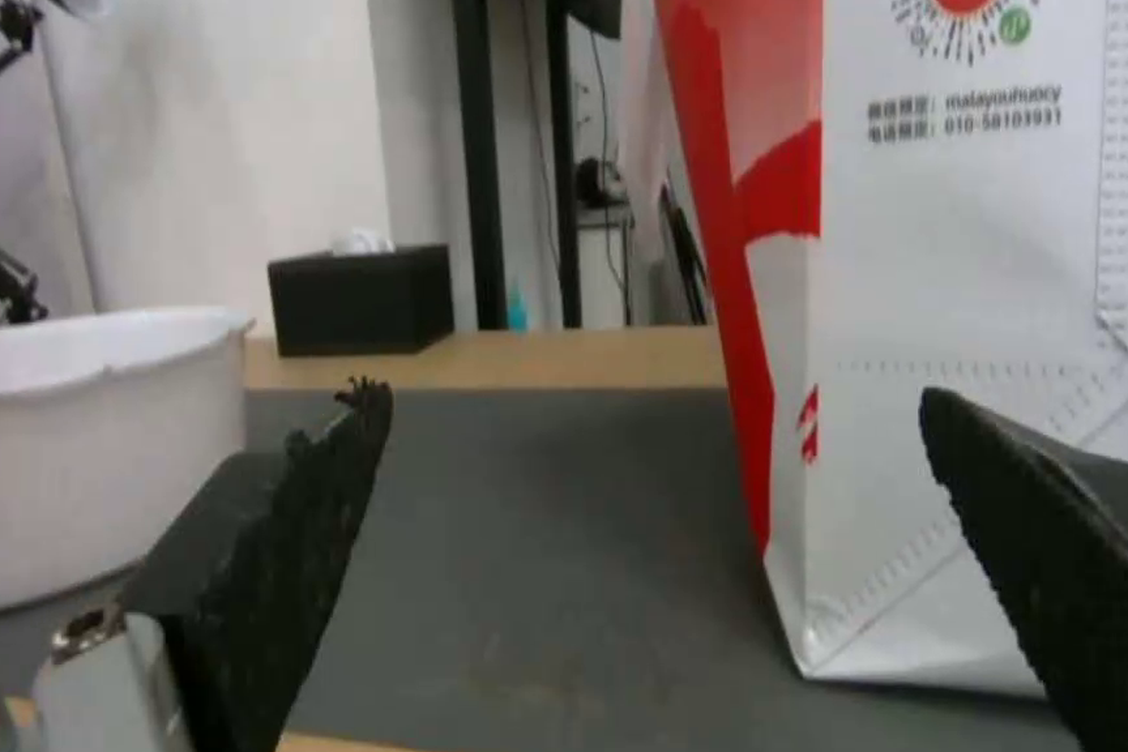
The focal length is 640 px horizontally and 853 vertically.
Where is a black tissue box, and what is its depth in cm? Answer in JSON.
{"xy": [367, 303], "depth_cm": 80.9}
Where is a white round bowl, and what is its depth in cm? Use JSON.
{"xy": [110, 414], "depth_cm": 34.1}
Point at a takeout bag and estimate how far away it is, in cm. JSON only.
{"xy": [958, 140], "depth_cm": 21.5}
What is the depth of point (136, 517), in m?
0.37
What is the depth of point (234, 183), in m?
0.95
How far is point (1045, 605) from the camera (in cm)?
9.1
